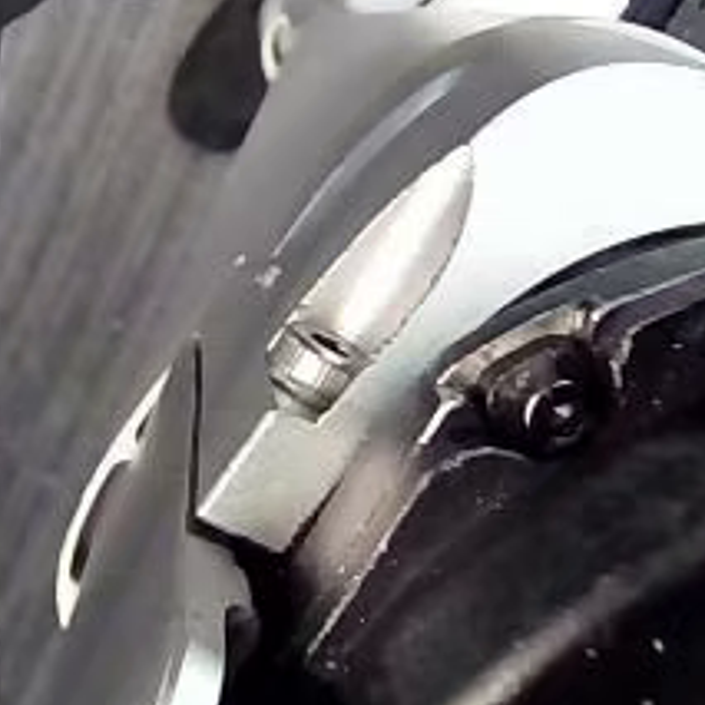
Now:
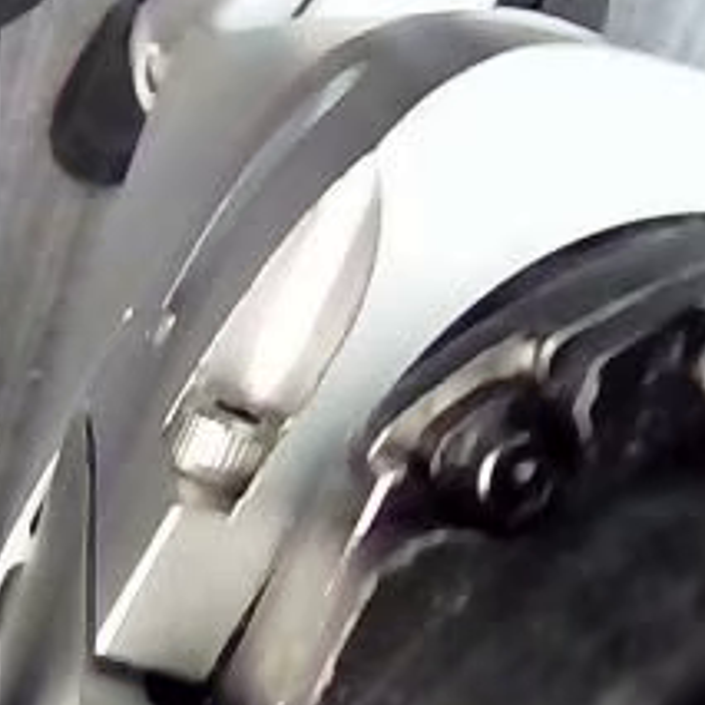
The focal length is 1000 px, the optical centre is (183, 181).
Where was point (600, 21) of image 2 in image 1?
out of view
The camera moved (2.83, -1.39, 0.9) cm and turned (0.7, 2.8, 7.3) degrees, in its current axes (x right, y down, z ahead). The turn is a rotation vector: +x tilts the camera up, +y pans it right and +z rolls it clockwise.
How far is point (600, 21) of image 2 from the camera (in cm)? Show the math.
Match in image 1: out of view, so can't triangulate
Depth by eye ≈ 54.5 cm
